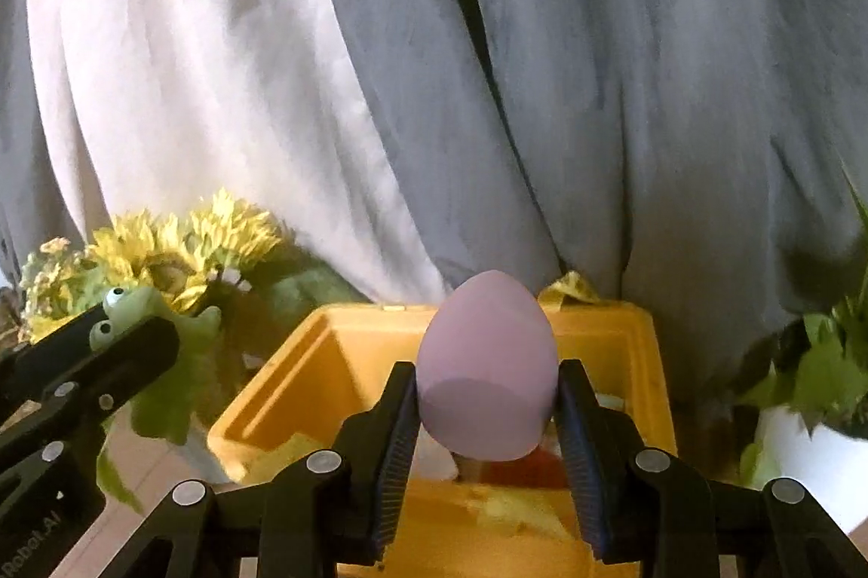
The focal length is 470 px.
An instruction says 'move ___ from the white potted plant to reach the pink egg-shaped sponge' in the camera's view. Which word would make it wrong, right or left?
right
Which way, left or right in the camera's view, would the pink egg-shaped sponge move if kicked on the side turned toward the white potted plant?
left
